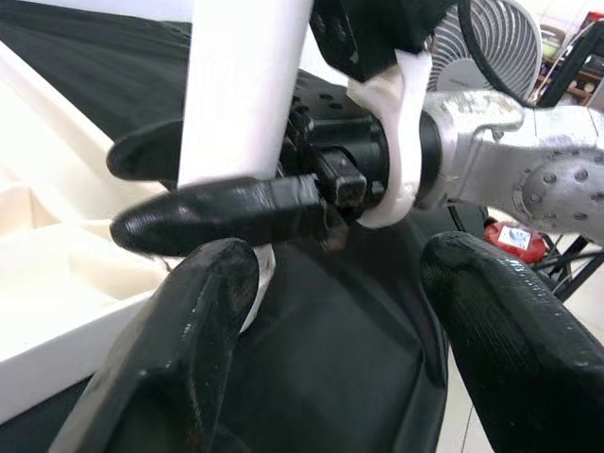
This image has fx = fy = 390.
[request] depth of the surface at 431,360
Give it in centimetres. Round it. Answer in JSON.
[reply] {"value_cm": 21}
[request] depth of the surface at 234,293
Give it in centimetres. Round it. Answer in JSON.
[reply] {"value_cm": 9}
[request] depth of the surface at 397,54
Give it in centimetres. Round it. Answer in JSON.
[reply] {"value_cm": 13}
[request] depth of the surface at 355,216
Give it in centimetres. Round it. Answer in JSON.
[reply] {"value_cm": 16}
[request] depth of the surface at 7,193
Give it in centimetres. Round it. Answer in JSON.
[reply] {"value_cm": 17}
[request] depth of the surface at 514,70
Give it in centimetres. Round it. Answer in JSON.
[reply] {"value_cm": 53}
